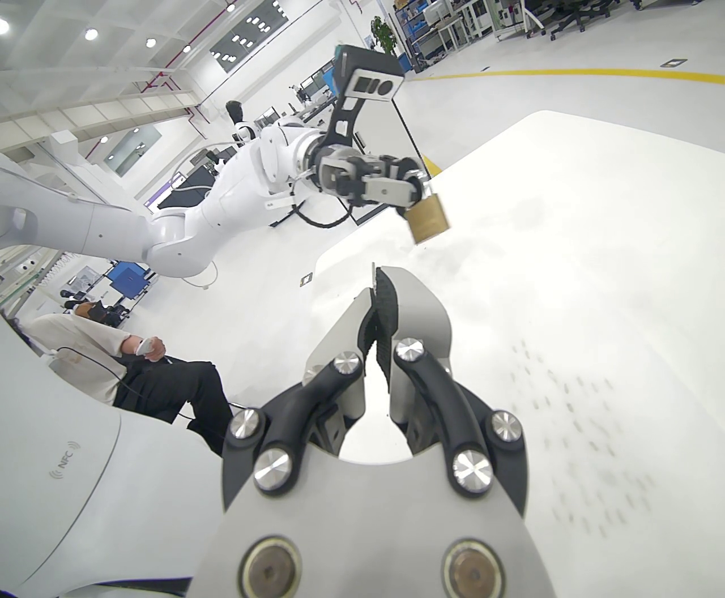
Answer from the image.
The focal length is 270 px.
- breadth of the padlock: 1.3 in
